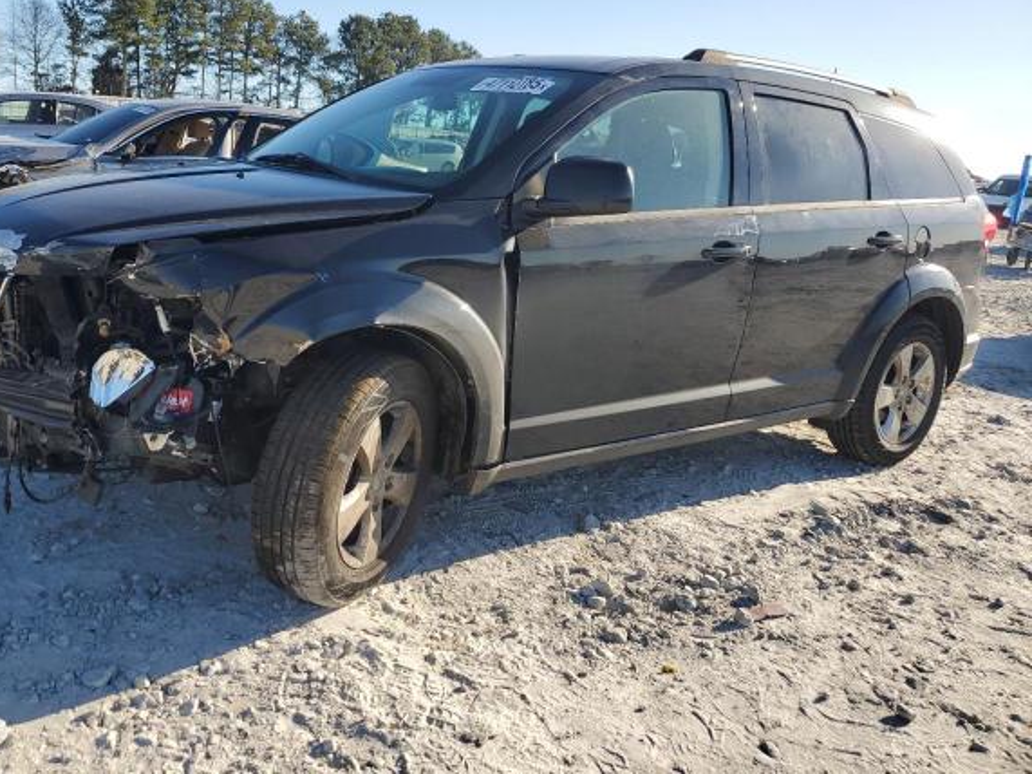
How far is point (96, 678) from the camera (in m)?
2.791
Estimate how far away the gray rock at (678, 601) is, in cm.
349.8
